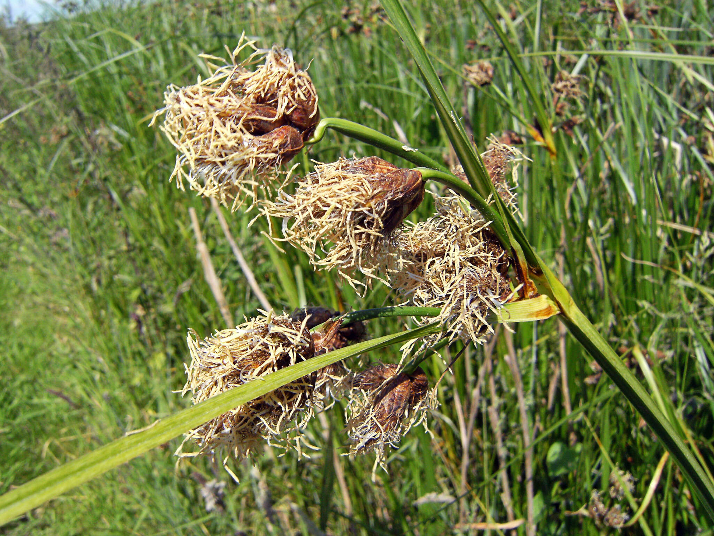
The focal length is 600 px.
1. Measure the straight-line distance from the green stem at <373, 140> to the pale dried stem at <210, 271>.
15.5 centimetres
2. Which sits further from the lens, the green stem at <373, 140> or the pale dried stem at <210, 271>?
the pale dried stem
3. width of the pale dried stem at <210, 271>?
0.4 centimetres
